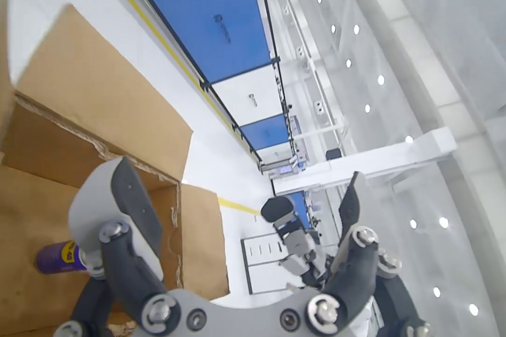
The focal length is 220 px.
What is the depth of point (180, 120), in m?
0.45
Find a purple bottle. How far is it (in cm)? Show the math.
Position in the image: (55, 259)
Opposite edges: (58, 242), (61, 272)
Size in pixels = sqrt((61 - 58)**2 + (272 - 242)**2) = 30 px
True size ~ 4.2 cm
Depth = focal length * true size / size in pixels = 220 * 4.2 / 30 = 30.8 cm
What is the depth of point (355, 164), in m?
6.19
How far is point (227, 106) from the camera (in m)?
3.77
